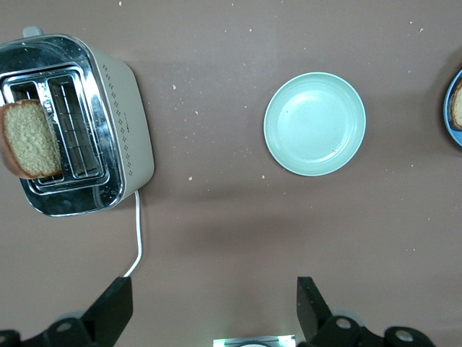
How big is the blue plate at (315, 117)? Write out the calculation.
True span ≈ 19.9 cm
Opposite edges: (291, 171), (338, 76)
Apparent span = √((338 − 291)² + (171 − 76)²) = 106 px
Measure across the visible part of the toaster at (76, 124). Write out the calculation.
True span ≈ 24.2 cm
Opposite edges: (53, 35), (99, 210)
Apparent span = √((99 − 53)² + (210 − 35)²) = 181 px
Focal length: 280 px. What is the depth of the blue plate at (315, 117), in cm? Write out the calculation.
Distance = focal length × true span ÷ apparent span = 280 × 19.9 ÷ 106 = 52.6 cm
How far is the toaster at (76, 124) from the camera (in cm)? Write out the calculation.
Distance = focal length × true span ÷ apparent span = 280 × 24.2 ÷ 181 = 37.4 cm
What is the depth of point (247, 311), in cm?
64.9
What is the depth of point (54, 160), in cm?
39.7
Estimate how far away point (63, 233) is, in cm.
60.8
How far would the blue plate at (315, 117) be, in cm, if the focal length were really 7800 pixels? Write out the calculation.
Distance = focal length × true span ÷ apparent span = 7800 × 19.9 ÷ 106 = 1464.3 cm
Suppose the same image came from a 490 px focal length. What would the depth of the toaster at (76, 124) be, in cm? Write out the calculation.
Distance = focal length × true span ÷ apparent span = 490 × 24.2 ÷ 181 = 65.5 cm
